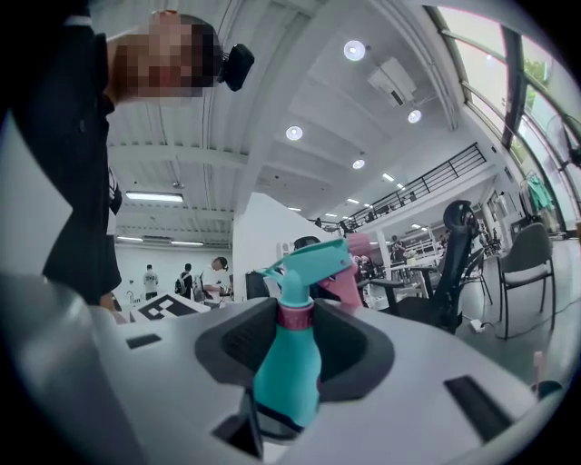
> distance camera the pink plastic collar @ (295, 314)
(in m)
0.097 m
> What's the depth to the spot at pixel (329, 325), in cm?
8.2 cm
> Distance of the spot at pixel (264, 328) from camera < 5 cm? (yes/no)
no
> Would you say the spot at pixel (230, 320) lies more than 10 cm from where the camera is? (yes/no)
no
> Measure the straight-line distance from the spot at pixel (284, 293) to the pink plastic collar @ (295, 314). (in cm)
1.9 cm
